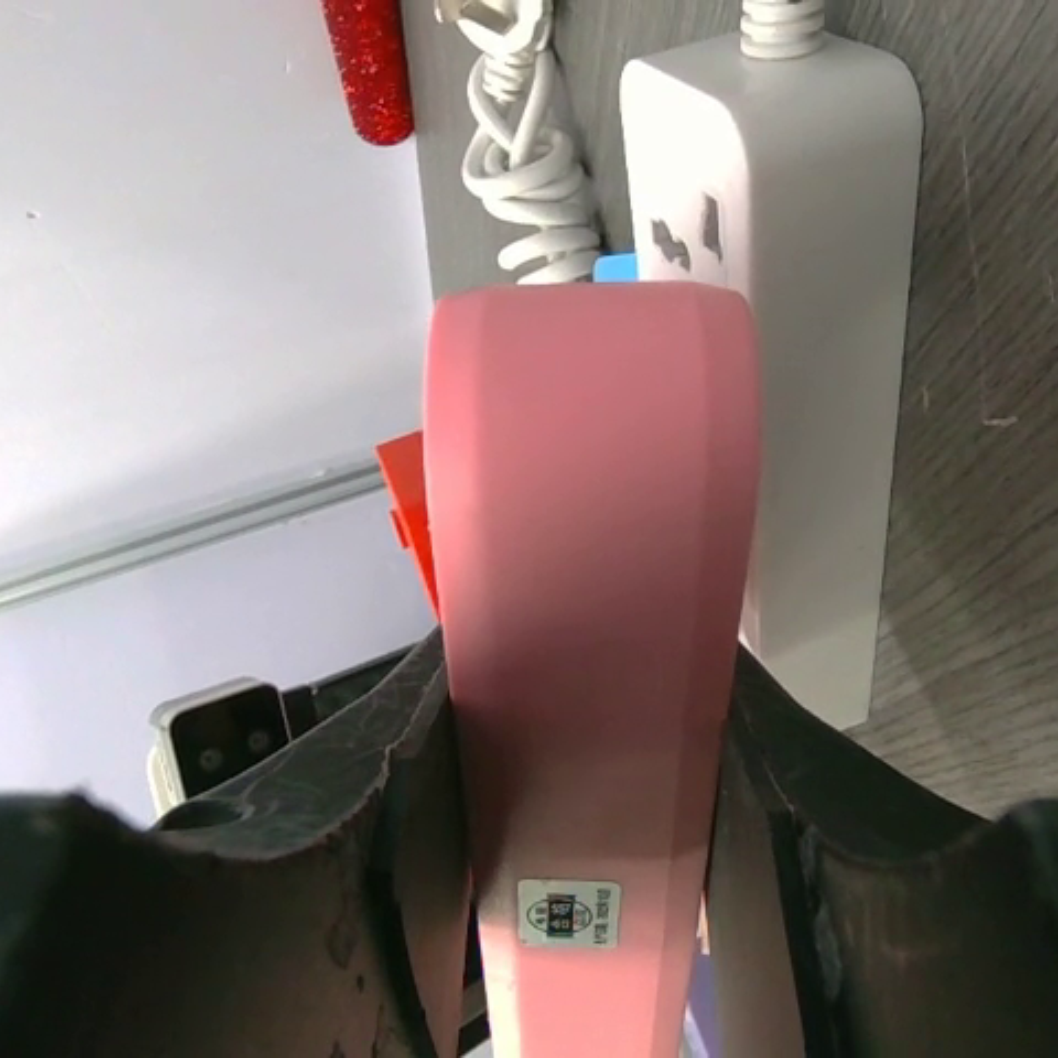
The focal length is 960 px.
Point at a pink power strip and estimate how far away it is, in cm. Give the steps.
Position in the image: (589, 554)
Endpoints: (448, 670), (732, 670)
Size in pixels = 732 − 448 = 284 px
Actual size ≈ 3.1 cm
Distance = focal length × actual size ÷ size in pixels = 960 × 3.1 ÷ 284 = 10.5 cm
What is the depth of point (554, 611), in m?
0.101
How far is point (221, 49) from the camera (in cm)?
51.1
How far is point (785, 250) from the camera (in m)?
0.148
